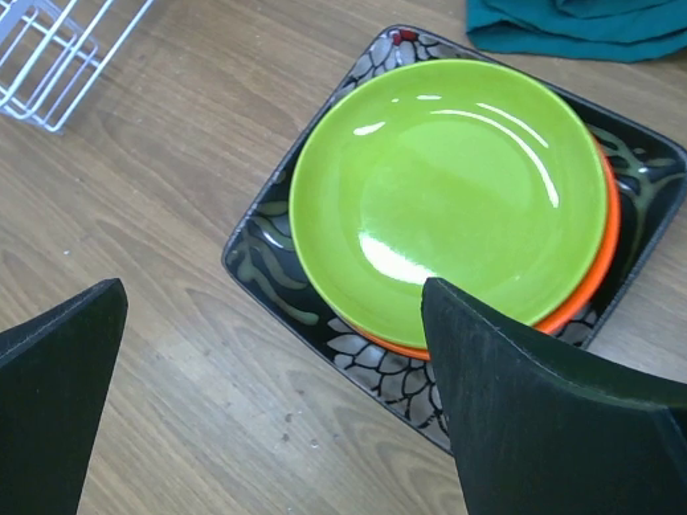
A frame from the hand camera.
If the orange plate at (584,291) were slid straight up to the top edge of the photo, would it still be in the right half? Yes
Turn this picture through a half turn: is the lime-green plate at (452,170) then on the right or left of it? Left
